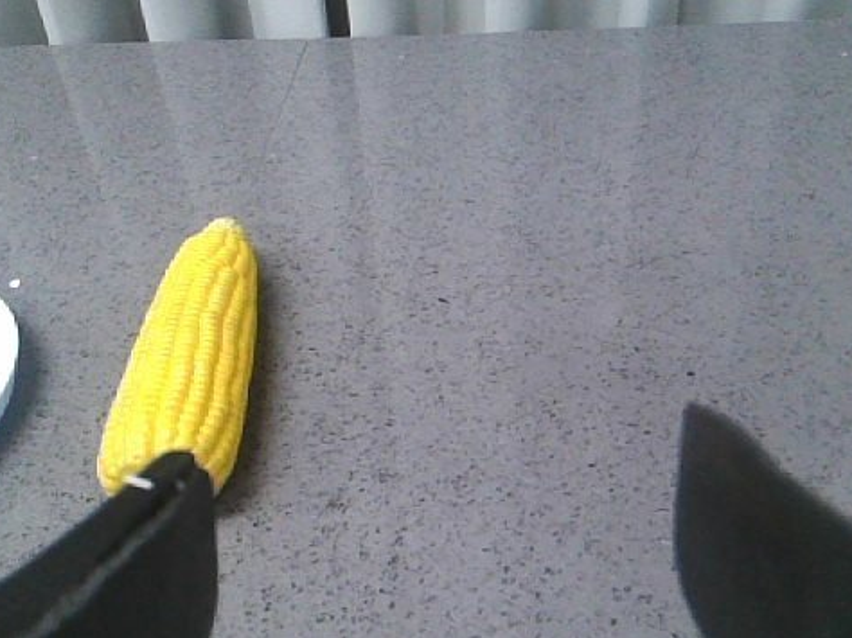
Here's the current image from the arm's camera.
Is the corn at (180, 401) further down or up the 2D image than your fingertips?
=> Up.
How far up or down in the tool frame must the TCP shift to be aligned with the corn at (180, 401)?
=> 3.8 in down.
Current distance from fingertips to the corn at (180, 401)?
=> About 9.6 in.
